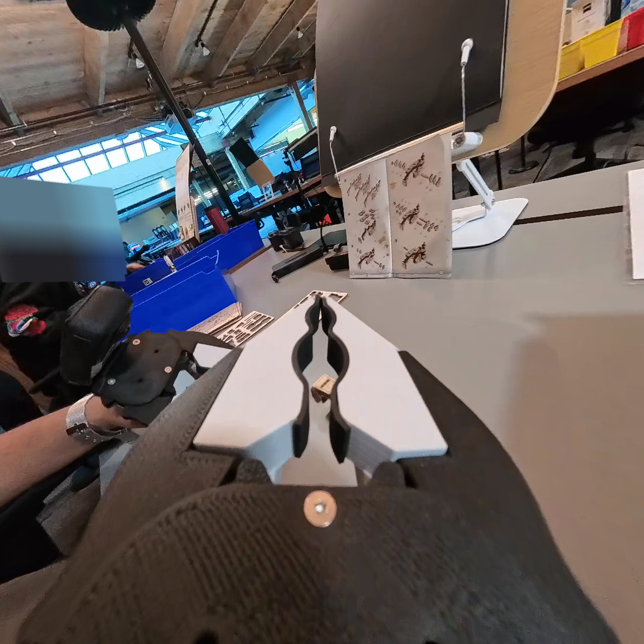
Query: Can you estimate how far the point at x=125, y=54 is from the model at x=323, y=386? Answer in cm.
Result: The actual distance between the model at x=323, y=386 and the point at x=125, y=54 is close to 651.9 cm.
Query: Need depth of the model at x=323, y=386 from the camera. Answer in cm.
Result: Measured from the camera, the model at x=323, y=386 is 22.0 cm away.
Query: Estimate depth: the point at x=304, y=540. Answer in cm.
Result: From the viewpoint of this photo, the point at x=304, y=540 is 4.6 cm away.
Query: How much deeper does the point at x=609, y=9 sit in the image than the point at x=342, y=450? Answer in cm.
Result: The extra depth of the point at x=609, y=9 over the point at x=342, y=450 is 105.5 cm.
Query: What's the length of the vector from the point at x=609, y=9 to the point at x=393, y=196? Answer in cm.
Result: The Euclidean distance from the point at x=609, y=9 to the point at x=393, y=196 measures 175.3 cm.
Query: In this photo, does the point at x=125, y=54 lie less than 200 cm from the point the shot was taken from?
Result: No.
Query: Calculate the distance from the point at x=342, y=450 to the point at x=2, y=611. Answer in cm.
Result: In the real scene, the point at x=342, y=450 and the point at x=2, y=611 are separated by 29.3 cm, point to point.
